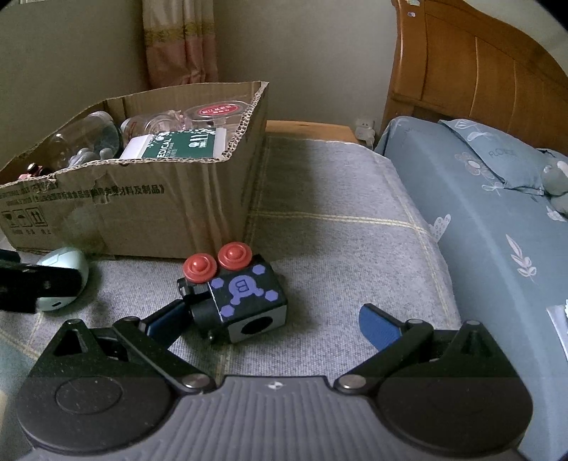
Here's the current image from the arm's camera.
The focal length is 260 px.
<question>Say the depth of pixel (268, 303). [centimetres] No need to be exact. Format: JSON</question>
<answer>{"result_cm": 12}</answer>
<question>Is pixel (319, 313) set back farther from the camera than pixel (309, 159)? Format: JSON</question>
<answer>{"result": false}</answer>
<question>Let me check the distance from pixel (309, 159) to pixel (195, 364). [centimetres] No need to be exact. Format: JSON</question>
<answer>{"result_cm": 24}</answer>
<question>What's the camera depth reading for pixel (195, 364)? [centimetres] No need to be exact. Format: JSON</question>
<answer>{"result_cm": 13}</answer>
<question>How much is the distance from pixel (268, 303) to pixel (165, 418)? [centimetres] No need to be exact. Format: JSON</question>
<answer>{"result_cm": 9}</answer>
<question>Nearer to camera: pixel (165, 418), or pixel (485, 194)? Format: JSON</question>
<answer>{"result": "pixel (165, 418)"}</answer>
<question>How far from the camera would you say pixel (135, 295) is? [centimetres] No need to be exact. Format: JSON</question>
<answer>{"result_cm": 15}</answer>
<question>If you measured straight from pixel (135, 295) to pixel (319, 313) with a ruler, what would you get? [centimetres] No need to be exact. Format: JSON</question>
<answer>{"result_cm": 12}</answer>
